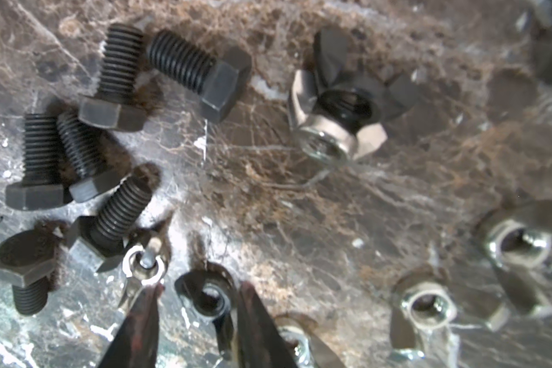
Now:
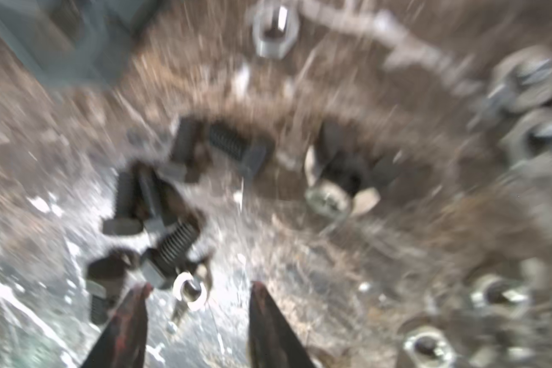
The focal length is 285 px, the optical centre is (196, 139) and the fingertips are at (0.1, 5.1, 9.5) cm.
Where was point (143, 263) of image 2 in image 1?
[74, 240]
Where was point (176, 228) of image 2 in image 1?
[117, 190]
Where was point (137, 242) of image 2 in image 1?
[68, 209]
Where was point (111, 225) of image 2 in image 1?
[20, 194]
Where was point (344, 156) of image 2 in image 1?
[348, 79]
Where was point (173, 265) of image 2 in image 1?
[118, 238]
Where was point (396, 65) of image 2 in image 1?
out of view
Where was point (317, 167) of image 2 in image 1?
[309, 98]
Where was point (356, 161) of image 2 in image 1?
[366, 84]
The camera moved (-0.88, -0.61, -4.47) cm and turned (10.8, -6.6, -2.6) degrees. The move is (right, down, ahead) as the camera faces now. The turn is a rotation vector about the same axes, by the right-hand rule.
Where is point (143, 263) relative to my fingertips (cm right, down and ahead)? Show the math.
In image 1: (74, 240)
Lens distortion: small
Corrected for the turn = (74, 240) rotated by (-10.8, 6.6, 2.6) degrees = (97, 294)
Parallax in x = 97 - 143 = -46 px
Pixels from centre = 97 - 196 = -99 px
Depth = (focal length × move right - pixels from centre × move ahead) / parallax = (285 × (-0.88) - (-99) × (-4.47)) / (-46) = (-250.8 - 442.53) / (-46) = -693.33 / (-46) = 15.1 cm
Right of the camera ≈ -2.8 cm
Down from the camera ≈ 6.1 cm
From the fingertips = (right, down, depth) - fingertips = (-2.8, 6.1, 15.1) - (0.1, 5.1, 9.5) = (-2.9, 1.0, 5.6) cm
If I closed now, would that point be between the fingertips? no
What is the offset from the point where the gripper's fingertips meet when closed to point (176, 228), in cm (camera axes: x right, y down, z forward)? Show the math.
In image 1: (117, 190)
Lens distortion: small
Corrected for the turn = (117, 190) rotated by (-10.8, 6.6, 2.6) degrees = (145, 243)
Parallax in x = 145 - 176 = -31 px
Pixels from centre = 145 - 196 = -51 px
Depth = (focal length × move right - pixels from centre × move ahead) / parallax = (285 × (-0.88) - (-51) × (-4.47)) / (-31) = (-250.8 - 227.97) / (-31) = -478.77 / (-31) = 15.4 cm
Right of the camera ≈ -1.1 cm
Down from the camera ≈ 4.5 cm
From the fingertips = (right, down, depth) - fingertips = (-1.1, 4.5, 15.4) - (0.1, 5.1, 9.5) = (-1.2, -0.6, 5.9) cm
If I closed now, would that point be between the fingertips? no
